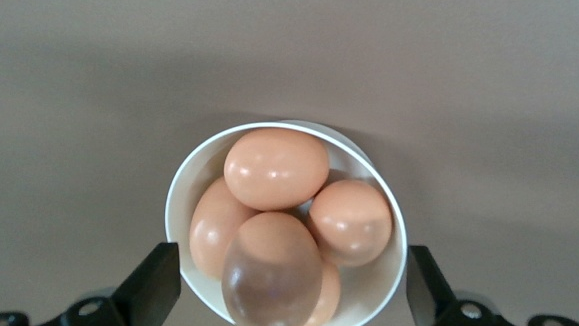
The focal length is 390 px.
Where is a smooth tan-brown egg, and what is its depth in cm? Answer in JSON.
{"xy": [272, 275], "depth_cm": 15.8}
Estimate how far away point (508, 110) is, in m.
0.196
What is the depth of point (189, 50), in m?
0.217
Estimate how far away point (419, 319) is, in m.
0.127
